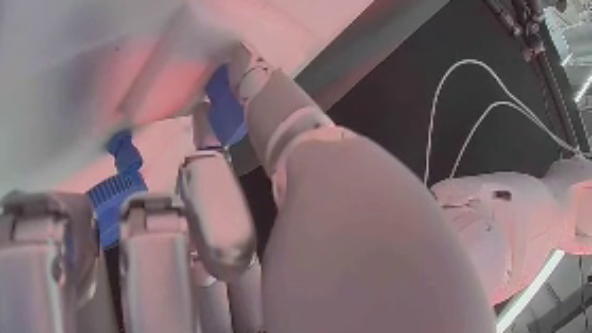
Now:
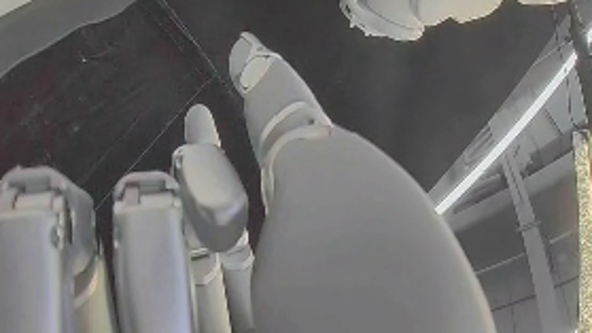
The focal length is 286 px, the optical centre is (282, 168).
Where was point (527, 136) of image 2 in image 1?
[527, 311]
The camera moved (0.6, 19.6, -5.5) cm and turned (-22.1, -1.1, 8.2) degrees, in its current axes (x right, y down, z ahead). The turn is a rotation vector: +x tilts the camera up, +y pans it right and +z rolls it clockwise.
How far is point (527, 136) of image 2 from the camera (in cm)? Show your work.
Match in image 1: (527, 311)
Lens distortion: too large to triangulate
Depth by eye ≈ 272.0 cm
